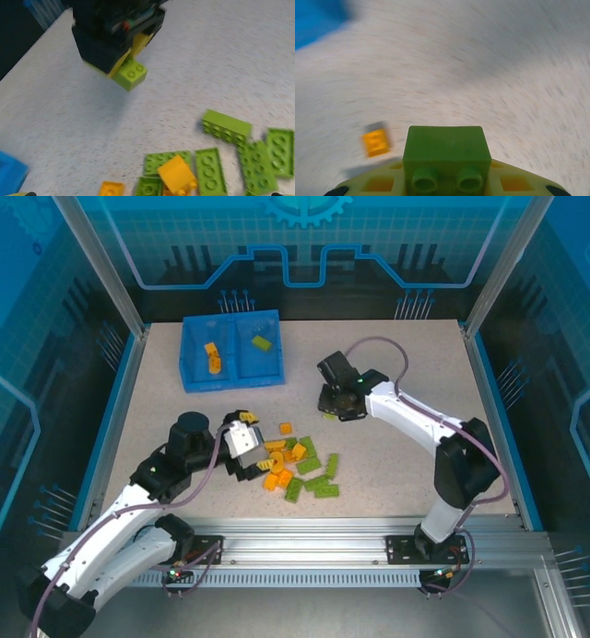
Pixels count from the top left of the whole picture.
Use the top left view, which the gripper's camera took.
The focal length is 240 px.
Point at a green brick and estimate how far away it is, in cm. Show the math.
Position in the image: (130, 72)
Edge pixels: (121, 86), (140, 63)
Apparent size = √((140 − 121)² + (86 − 63)²) = 30 px
True size ≈ 3.6 cm
Distance = focal length × true size ÷ apparent size = 240 × 3.6 ÷ 30 = 28.8 cm
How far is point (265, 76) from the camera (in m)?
0.375
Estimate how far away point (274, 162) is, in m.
0.283
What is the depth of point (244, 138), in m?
0.296
